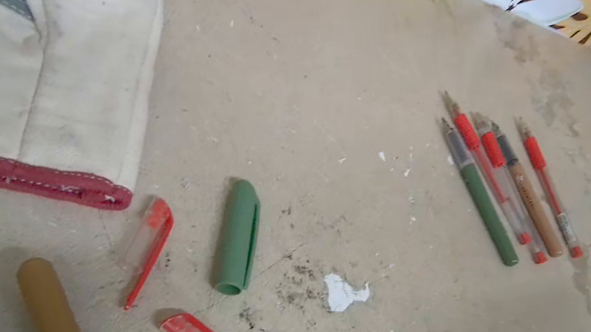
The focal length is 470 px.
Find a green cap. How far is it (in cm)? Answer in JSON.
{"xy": [236, 249], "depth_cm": 22.8}
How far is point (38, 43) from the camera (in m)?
0.22
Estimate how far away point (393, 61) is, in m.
0.40
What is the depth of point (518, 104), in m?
0.49
